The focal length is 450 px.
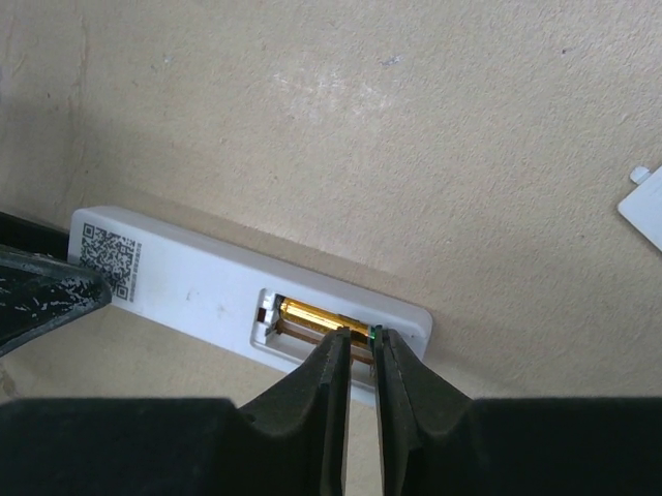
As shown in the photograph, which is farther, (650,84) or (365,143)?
(365,143)

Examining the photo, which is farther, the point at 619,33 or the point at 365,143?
the point at 365,143

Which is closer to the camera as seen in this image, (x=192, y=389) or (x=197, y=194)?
(x=197, y=194)

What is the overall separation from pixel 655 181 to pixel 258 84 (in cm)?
13.9

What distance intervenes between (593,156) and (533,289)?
0.048 m

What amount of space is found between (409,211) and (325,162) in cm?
3.6

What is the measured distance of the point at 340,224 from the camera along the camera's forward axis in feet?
0.561

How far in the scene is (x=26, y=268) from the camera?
6.06 inches

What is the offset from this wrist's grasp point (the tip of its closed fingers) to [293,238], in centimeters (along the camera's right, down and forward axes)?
(-2.5, -3.2, 3.2)

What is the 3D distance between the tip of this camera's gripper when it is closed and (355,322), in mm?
9

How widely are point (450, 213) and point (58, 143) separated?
17.8cm

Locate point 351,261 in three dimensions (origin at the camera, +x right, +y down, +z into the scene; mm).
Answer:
(8, 5, 172)

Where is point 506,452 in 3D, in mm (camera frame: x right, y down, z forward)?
(12, 15, 31)

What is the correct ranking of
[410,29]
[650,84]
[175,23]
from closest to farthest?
[650,84]
[410,29]
[175,23]

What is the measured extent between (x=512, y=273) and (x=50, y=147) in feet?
0.682

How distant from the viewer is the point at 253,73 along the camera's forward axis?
0.171 meters

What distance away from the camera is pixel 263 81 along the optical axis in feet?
0.559

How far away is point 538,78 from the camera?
0.448 ft

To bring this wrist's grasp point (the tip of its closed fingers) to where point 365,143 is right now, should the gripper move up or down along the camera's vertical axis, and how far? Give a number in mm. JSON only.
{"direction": "up", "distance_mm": 66}

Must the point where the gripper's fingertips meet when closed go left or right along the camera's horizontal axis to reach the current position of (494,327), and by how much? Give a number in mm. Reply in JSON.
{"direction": "right", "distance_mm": 49}

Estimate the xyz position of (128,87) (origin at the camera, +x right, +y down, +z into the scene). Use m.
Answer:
(-0.083, -0.066, 0.192)

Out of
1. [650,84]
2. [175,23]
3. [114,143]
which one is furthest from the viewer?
[114,143]

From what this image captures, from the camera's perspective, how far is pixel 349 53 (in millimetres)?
157

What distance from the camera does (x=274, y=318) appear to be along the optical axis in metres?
0.166

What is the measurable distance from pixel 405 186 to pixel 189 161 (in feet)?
0.297

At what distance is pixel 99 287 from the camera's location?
0.170 m

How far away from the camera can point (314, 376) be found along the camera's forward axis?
9.8 centimetres
